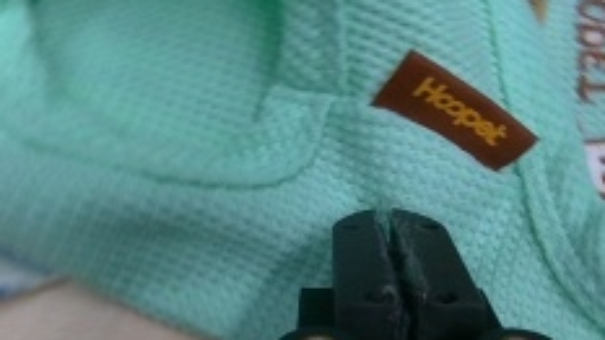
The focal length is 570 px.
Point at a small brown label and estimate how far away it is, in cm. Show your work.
Location: (424, 94)
Endpoints: (393, 77), (525, 149)
Size in pixels = √((525 − 393)² + (149 − 77)²) = 150 px
Real size ≈ 3.1 cm
Distance from the camera = focal length × real size ÷ size in pixels = 570 × 3.1 ÷ 150 = 11.8 cm
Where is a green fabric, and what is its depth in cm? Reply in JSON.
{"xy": [92, 86], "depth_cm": 10.4}
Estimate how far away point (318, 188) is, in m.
0.11
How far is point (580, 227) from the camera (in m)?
0.12
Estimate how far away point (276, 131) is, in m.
0.11
